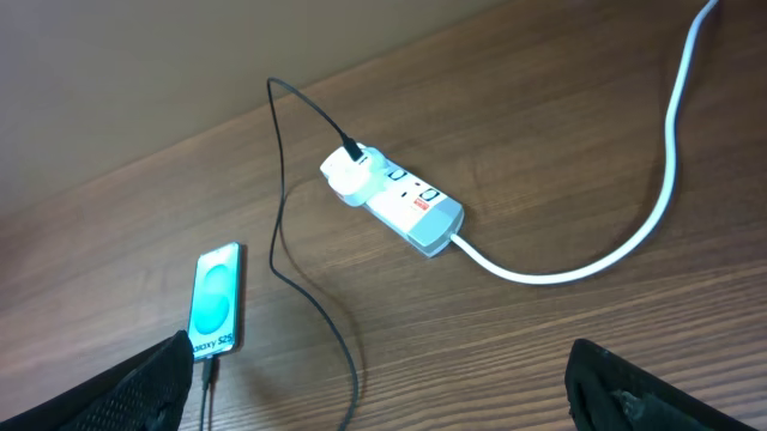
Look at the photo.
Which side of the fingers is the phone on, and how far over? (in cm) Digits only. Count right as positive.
-20.2
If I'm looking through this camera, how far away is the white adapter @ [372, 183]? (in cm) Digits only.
44.8
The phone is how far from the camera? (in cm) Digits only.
46.7
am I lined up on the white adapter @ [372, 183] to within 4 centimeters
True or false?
false
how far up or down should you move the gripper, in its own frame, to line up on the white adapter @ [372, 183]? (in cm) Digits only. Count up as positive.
-8.3
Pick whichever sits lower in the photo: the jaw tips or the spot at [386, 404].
the spot at [386, 404]
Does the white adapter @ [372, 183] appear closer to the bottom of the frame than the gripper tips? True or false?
false
